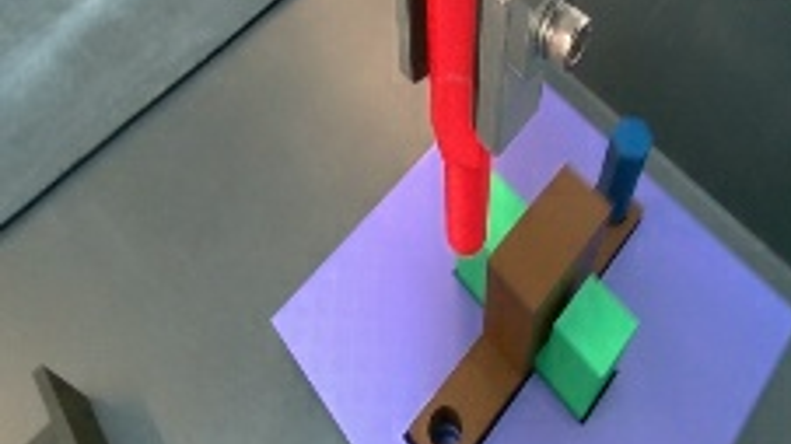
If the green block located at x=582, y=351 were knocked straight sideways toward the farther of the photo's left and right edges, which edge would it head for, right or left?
Left
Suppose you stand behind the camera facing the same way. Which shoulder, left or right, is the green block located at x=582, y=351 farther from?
Left
